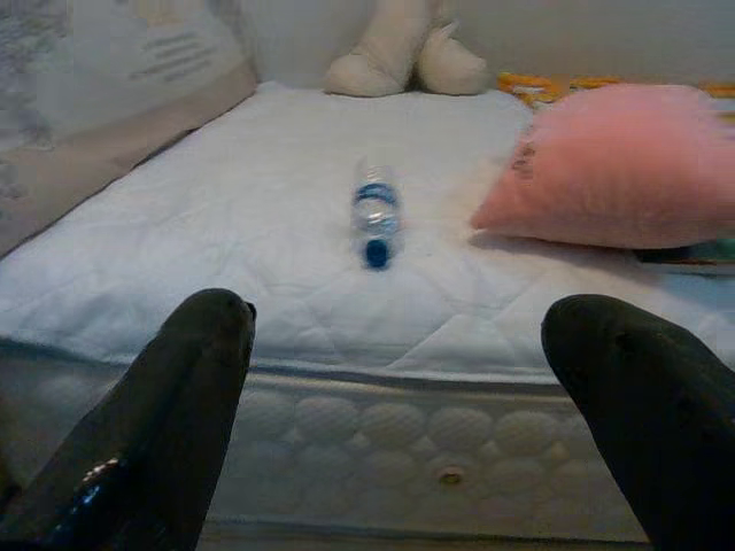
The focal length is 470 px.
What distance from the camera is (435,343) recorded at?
17.95 inches

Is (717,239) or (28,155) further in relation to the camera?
(28,155)

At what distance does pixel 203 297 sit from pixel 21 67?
0.688m

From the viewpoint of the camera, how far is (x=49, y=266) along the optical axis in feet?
1.609

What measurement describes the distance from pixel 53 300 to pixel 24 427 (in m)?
0.166

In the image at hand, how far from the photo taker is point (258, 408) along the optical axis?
1.579ft

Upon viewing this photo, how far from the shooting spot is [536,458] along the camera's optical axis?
1.612 feet

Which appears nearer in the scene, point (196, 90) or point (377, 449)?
point (377, 449)

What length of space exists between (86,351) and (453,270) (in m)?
0.386

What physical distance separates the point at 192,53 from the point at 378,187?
711 millimetres

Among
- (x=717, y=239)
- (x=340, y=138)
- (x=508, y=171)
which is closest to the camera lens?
(x=717, y=239)

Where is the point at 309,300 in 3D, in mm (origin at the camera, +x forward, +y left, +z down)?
(474, 59, 30)

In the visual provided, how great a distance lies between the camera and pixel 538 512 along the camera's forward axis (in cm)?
53.6

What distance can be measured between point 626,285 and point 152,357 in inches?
19.94

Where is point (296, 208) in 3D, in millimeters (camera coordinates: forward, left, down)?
(624, 94, -84)

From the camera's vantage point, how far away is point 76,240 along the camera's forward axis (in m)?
0.532

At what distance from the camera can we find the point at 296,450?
503 millimetres

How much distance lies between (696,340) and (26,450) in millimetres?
670

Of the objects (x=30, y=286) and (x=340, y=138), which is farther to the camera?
(x=340, y=138)

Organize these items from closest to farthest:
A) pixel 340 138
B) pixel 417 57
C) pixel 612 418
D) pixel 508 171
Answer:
pixel 612 418
pixel 508 171
pixel 340 138
pixel 417 57

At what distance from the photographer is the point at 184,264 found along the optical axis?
50.8 cm

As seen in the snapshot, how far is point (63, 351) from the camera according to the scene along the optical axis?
0.472 m

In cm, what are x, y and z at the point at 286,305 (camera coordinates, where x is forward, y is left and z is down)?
(47.2, 8.2, 3.5)
